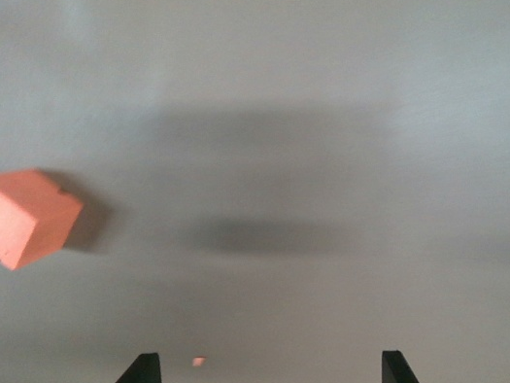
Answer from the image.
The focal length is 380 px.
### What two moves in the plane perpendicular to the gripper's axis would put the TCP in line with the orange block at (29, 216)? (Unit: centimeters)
In the end effector's frame, pointing the fingers straight at the orange block at (29, 216) calls for a shift of 21.7 centimeters left and 4.5 centimeters up.

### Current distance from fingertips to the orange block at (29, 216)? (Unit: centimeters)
Measured from the fingertips, the orange block at (29, 216) is 27.6 centimeters away.

